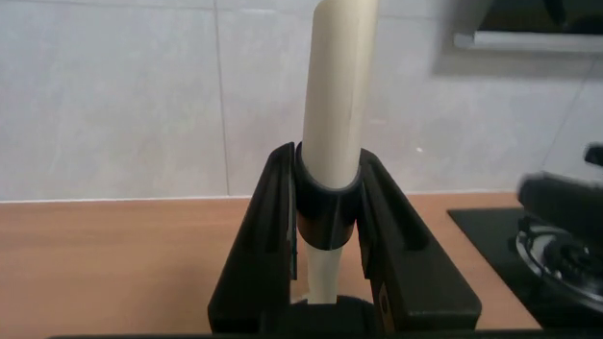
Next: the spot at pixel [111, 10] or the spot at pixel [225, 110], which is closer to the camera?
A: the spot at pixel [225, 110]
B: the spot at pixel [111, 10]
B
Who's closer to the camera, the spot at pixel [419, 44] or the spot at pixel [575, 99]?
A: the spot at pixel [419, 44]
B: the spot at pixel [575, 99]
A
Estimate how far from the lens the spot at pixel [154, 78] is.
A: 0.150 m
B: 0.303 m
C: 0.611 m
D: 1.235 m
C
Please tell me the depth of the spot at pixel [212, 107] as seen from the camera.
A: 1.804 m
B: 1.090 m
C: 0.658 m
C
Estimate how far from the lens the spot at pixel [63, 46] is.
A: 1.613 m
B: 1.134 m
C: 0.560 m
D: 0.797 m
C
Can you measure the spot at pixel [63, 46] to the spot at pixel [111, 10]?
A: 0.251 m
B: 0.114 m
B
